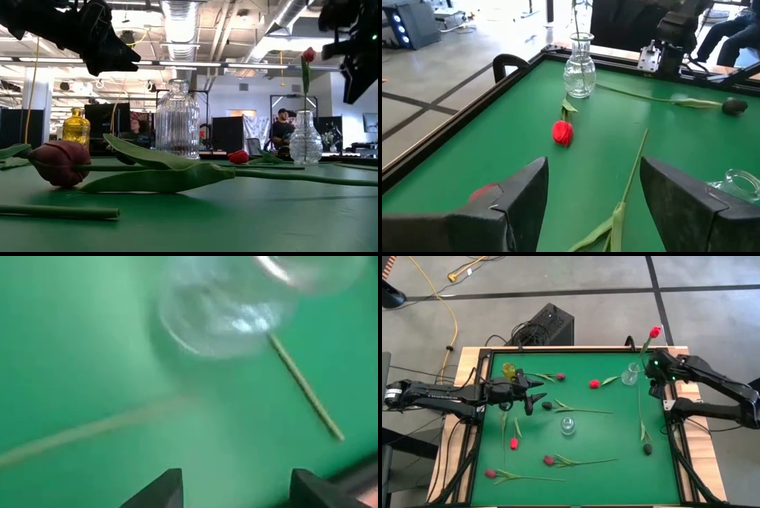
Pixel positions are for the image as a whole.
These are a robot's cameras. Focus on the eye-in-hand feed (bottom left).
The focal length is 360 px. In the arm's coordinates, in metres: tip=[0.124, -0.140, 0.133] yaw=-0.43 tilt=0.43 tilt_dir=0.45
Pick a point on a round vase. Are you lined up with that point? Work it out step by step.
Round vase: at (287, 272)
Where the gripper would land: (164, 447)
Offset right in the picture ≈ 0.088 m
Offset up in the picture ≈ 0.124 m
Picture right, in the arm's axes = (cos(yaw), sin(yaw)) = (cos(-0.43), sin(-0.43)) = (0.909, -0.417)
Picture up, in the arm's axes = (-sin(yaw), cos(yaw)) = (0.417, 0.909)
Move = offset right · picture right + offset up · picture up = 0.088 · (0.909, -0.417) + 0.124 · (0.417, 0.909) = (0.132, 0.076) m
Target = tip + move = (0.124, -0.140) + (0.132, 0.076) = (0.256, -0.064) m
Distance to move = √(0.132² + 0.076²) = 0.152 m
Lined up (within 0.02 m)? 0.152 ≥ 0.02, so no
